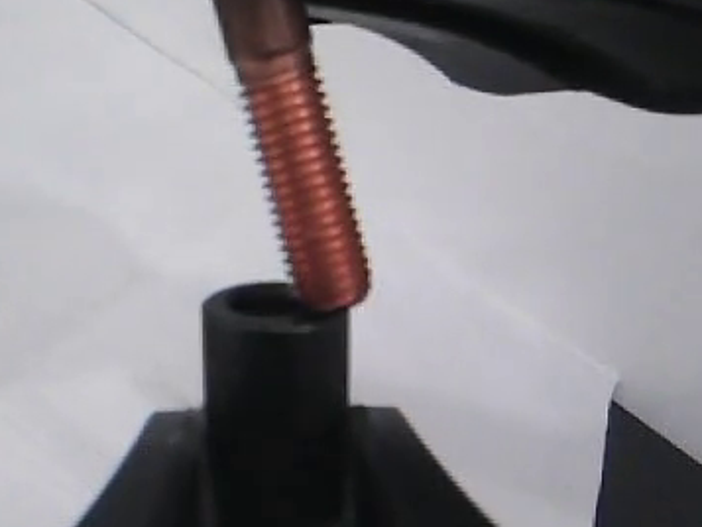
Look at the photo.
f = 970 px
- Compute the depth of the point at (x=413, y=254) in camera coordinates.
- 69cm
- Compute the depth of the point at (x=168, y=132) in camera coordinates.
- 66cm
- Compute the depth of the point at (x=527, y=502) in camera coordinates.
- 56cm
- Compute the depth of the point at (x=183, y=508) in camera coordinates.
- 9cm
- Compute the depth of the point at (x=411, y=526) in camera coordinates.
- 9cm
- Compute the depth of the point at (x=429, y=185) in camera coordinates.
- 68cm
